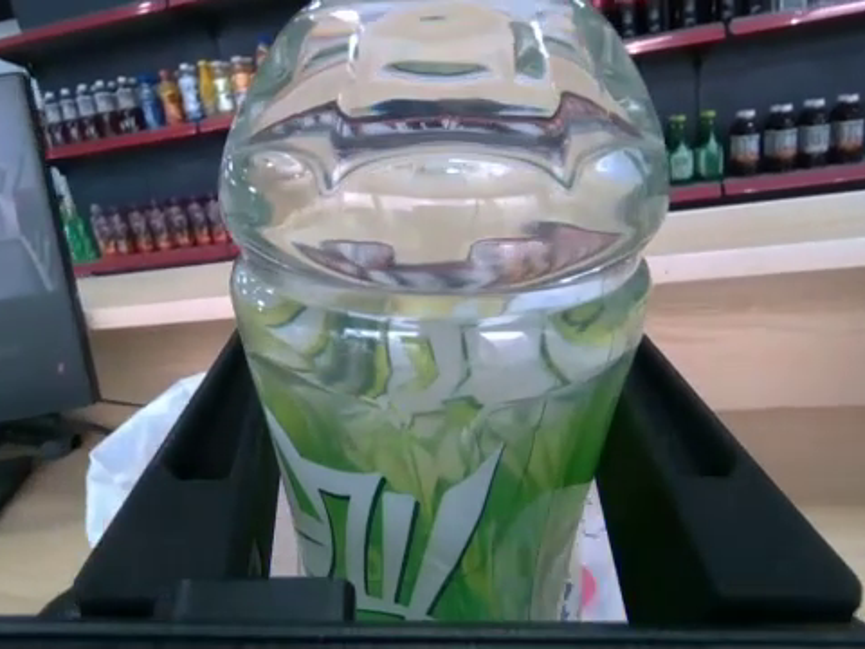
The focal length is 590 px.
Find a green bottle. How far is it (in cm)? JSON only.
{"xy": [709, 152], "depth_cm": 171.4}
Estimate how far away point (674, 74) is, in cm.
182.0
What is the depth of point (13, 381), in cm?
51.6
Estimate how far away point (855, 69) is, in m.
1.704
